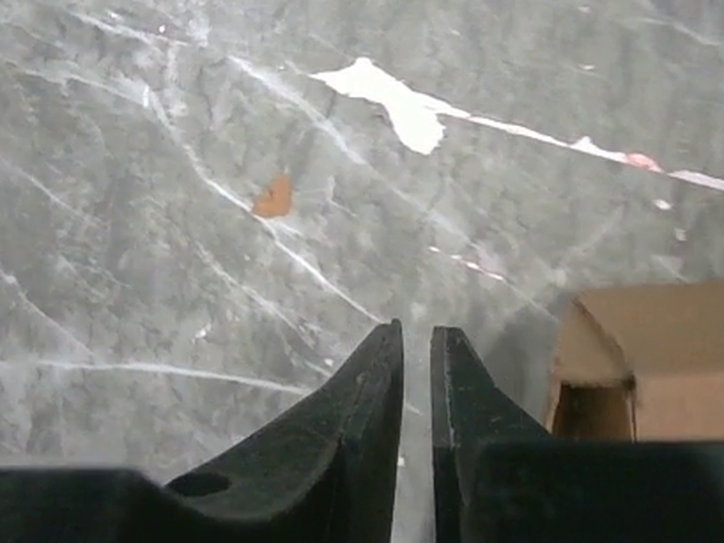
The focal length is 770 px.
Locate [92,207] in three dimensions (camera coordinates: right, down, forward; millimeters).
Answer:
(-66, -16, 198)

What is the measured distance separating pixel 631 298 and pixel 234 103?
0.358ft

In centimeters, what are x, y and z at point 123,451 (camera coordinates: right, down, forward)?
(-6.2, 4.7, 21.1)

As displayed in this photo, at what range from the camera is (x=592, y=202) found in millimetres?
188

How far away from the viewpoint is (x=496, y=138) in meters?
0.186

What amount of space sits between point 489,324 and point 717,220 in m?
0.064

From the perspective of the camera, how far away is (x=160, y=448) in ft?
0.690

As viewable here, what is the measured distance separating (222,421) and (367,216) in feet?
0.219

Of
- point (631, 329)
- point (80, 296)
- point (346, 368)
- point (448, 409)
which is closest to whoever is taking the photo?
point (448, 409)

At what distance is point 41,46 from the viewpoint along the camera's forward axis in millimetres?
190

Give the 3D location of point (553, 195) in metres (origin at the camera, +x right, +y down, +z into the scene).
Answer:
(0.048, -0.019, 0.188)

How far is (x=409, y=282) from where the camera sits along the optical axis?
0.642ft

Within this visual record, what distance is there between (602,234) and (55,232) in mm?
137

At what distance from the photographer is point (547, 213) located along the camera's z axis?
189 mm

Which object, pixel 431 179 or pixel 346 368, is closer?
pixel 346 368

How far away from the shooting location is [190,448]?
0.210 meters

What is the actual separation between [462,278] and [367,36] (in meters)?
0.064

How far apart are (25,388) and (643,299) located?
0.160m

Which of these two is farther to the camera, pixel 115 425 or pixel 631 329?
pixel 115 425

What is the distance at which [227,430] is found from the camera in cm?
20.8

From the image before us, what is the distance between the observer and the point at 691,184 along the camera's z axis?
0.606 feet

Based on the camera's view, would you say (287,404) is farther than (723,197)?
Yes

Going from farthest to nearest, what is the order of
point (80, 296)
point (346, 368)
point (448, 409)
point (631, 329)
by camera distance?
1. point (80, 296)
2. point (631, 329)
3. point (346, 368)
4. point (448, 409)
